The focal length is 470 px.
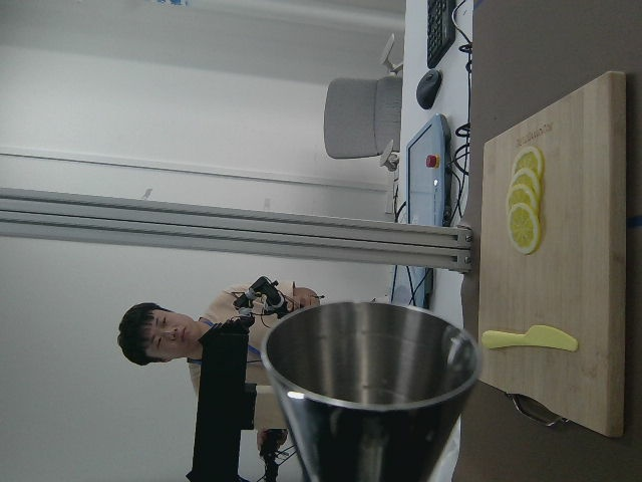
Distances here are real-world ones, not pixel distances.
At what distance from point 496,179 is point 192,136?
2311 mm

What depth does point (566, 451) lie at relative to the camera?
0.471m

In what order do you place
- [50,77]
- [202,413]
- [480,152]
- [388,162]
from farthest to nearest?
[50,77], [388,162], [202,413], [480,152]

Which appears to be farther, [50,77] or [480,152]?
[50,77]

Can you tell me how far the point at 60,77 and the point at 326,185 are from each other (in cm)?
159.7

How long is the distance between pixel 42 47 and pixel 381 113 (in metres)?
1.931

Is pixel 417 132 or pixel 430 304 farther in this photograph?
pixel 417 132

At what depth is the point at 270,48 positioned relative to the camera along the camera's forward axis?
278.0 cm

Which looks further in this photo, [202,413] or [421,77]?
[421,77]

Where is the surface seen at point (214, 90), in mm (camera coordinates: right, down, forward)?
(-622, -885, 2703)

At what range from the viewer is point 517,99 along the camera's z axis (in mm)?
612

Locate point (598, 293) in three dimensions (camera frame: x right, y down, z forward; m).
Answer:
(0.251, 0.045, 0.422)

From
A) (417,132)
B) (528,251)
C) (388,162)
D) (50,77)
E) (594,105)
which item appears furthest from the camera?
(50,77)

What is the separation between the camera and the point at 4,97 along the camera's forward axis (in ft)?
8.320

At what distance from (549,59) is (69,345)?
2570mm

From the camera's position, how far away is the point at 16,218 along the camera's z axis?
0.611 m

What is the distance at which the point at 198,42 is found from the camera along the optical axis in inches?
107.08

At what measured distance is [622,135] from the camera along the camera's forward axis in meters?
0.421

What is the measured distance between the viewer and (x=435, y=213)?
1061 mm

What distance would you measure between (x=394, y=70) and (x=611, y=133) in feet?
6.718

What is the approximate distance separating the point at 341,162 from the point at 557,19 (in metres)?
2.236

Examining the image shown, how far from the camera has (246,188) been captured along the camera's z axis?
2.661m

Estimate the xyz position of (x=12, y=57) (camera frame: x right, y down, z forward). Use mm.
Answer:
(-1710, -1029, 2564)
